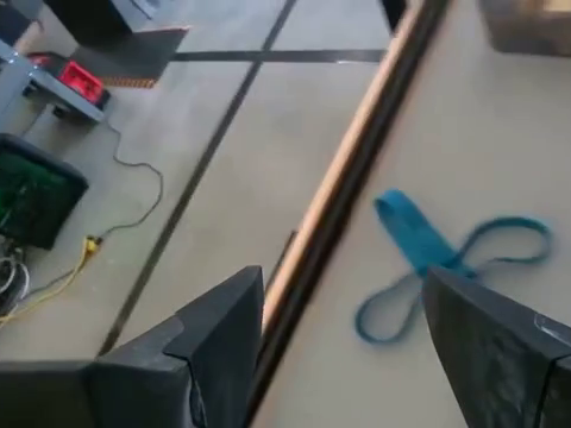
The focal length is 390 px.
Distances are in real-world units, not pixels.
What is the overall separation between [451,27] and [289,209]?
1159 mm

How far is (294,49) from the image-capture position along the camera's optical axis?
192.4 cm

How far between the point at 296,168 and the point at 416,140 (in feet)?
4.091

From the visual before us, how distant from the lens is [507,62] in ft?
1.121

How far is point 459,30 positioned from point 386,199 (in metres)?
0.209

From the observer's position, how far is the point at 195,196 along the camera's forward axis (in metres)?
1.860

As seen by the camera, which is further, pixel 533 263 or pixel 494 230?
pixel 494 230

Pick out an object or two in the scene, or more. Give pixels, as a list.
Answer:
- bands (445, 268)

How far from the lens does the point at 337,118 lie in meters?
1.591

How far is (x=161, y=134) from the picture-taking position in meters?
2.239

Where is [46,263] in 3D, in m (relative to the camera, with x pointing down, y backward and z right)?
(0.290, -2.317, -1.394)

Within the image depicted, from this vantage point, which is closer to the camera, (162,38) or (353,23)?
(353,23)

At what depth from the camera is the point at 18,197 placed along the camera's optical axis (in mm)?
2271

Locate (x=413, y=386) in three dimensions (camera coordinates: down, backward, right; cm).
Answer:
(12.6, -27.2, 9.3)

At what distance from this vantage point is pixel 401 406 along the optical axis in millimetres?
271

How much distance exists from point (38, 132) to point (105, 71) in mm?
651

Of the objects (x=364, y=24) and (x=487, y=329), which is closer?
(x=487, y=329)

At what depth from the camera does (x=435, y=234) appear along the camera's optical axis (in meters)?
0.302
